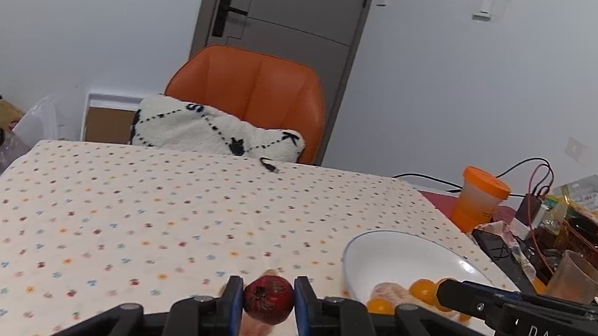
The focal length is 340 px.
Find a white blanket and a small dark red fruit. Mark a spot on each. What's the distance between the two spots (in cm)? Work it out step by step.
White blanket: pixel (166, 121), depth ≈ 82.6 cm
Small dark red fruit: pixel (269, 295), depth ≈ 13.8 cm
Gap in the image plane ≈ 37.0 cm
Depth gap = 82.6 − 13.8 = 68.8 cm
Total distance = √(gap in the image plane² + depth gap²) = √(37.0² + 68.8²) = 78.1 cm
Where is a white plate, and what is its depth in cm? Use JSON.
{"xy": [378, 256], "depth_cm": 35.2}
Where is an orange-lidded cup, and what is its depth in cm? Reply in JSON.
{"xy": [483, 191], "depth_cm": 50.7}
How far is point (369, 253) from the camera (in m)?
0.345
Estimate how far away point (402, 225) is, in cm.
49.0
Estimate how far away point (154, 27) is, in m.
1.390
